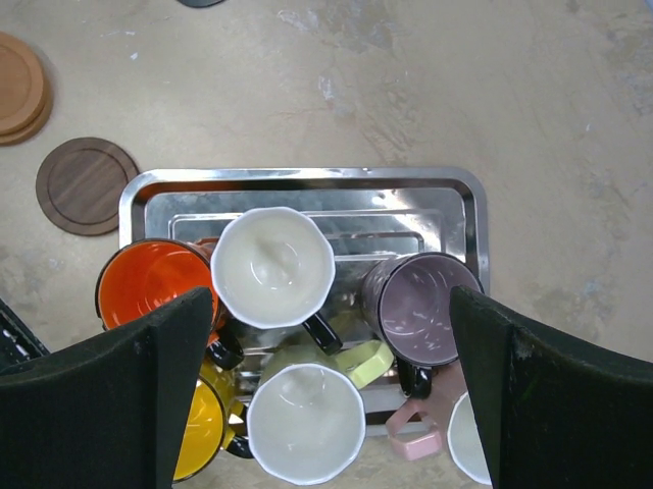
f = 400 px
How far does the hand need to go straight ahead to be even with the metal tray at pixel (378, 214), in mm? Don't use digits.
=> One hundred ninety-six millimetres
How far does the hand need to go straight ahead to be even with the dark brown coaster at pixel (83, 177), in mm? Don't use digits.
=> One hundred ninety-six millimetres
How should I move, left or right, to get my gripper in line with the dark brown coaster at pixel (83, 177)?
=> Left
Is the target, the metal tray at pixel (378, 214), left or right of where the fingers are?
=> Right
